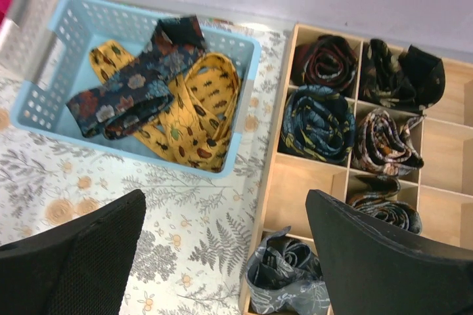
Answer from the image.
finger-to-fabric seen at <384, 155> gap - 34 cm.
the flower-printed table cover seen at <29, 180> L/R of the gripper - Left.
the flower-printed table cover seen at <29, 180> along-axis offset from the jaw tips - 17 cm.
